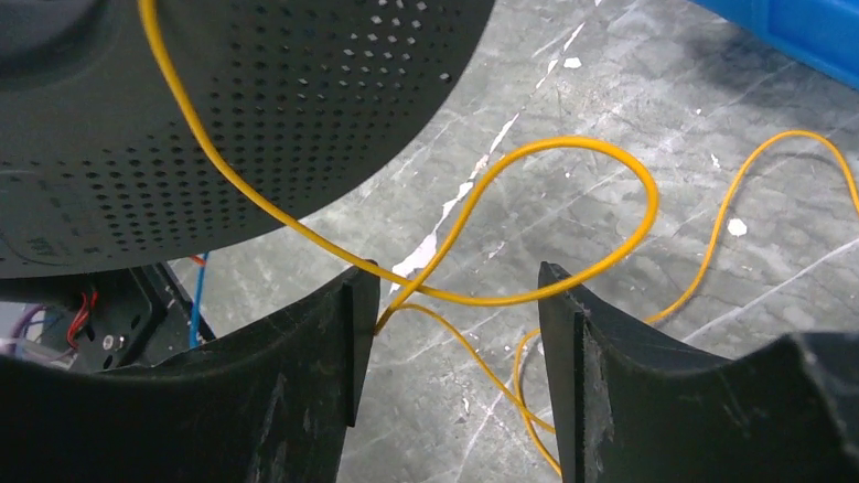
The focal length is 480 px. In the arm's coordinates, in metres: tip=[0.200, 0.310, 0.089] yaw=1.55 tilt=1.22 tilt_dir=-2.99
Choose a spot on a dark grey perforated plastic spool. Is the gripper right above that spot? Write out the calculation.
Dark grey perforated plastic spool: at (322, 42)
Where the gripper would land: (538, 306)
Error right in the picture ~ 0.002 m
Error up in the picture ~ 0.038 m
Picture right, in the arm's axes = (cos(yaw), sin(yaw)) = (cos(1.55), sin(1.55)) = (0.021, 1.000)
Picture up, in the arm's axes = (-sin(yaw), cos(yaw)) = (-1.000, 0.021)
Move = error right * picture right + error up * picture up = 0.002 * (0.021, 1.000) + 0.038 * (-1.000, 0.021) = (-0.038, 0.003) m
Target = tip + move = (0.200, 0.310) + (-0.038, 0.003) = (0.162, 0.313) m
Length of the move = sqrt((-0.038)**2 + 0.003**2) = 0.038 m
Lined up (within 0.02 m)? 0.038 >= 0.02, so no
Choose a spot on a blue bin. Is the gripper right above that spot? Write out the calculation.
Blue bin: at (829, 8)
Where the gripper would land: (538, 306)
Error right in the picture ~ 0.118 m
Error up in the picture ~ 0.082 m
Picture right, in the arm's axes = (cos(yaw), sin(yaw)) = (cos(1.55), sin(1.55)) = (0.021, 1.000)
Picture up, in the arm's axes = (-sin(yaw), cos(yaw)) = (-1.000, 0.021)
Move = error right * picture right + error up * picture up = 0.118 * (0.021, 1.000) + 0.082 * (-1.000, 0.021) = (-0.080, 0.120) m
Target = tip + move = (0.200, 0.310) + (-0.080, 0.120) = (0.120, 0.430) m
Length of the move = sqrt((-0.080)**2 + 0.120**2) = 0.144 m
Lined up (within 0.02 m)? 0.144 >= 0.02, so no
